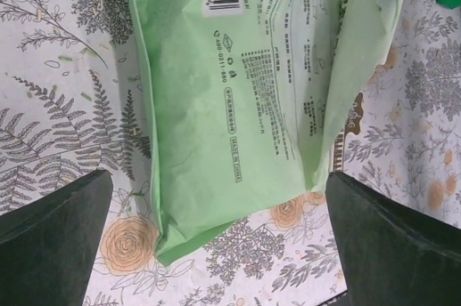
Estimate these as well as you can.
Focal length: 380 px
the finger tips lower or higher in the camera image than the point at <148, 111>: lower
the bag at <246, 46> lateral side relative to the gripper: right
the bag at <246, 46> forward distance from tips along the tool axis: 12 centimeters
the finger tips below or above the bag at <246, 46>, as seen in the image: below
